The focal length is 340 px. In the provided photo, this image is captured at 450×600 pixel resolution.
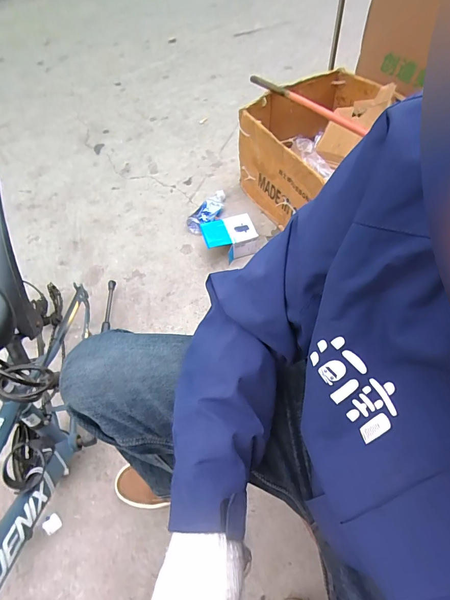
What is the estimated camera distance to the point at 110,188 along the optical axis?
55.26 inches

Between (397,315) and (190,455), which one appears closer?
(397,315)

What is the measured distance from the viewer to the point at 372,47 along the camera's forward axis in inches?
42.86

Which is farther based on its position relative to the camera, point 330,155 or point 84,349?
point 330,155

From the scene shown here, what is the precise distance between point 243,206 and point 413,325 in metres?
1.100

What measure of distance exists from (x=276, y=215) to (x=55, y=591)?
1147mm

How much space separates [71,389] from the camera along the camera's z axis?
1.296 feet

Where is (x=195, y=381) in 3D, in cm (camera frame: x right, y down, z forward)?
(-3.2, 8.8, 36.7)

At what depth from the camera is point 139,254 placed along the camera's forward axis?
118.3 centimetres

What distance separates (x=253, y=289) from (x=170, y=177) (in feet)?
3.766

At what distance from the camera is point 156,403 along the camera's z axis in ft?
1.347

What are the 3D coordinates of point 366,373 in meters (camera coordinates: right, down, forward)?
(0.097, 0.050, 0.232)

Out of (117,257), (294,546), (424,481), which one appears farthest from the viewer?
(117,257)

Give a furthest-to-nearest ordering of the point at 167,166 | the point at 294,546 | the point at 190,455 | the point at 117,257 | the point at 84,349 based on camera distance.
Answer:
the point at 167,166
the point at 117,257
the point at 294,546
the point at 84,349
the point at 190,455

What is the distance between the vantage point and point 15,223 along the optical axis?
1.296 m

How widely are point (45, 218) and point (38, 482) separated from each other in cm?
98.8

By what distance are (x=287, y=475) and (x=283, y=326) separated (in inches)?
8.61

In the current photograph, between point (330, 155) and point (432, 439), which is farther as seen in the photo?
point (330, 155)

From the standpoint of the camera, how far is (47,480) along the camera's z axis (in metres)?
0.626

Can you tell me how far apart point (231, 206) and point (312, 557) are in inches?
41.32

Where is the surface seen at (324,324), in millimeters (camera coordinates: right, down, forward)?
(69, 17, 233)

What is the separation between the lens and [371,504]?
0.711ft

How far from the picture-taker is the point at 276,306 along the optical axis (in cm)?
34.0
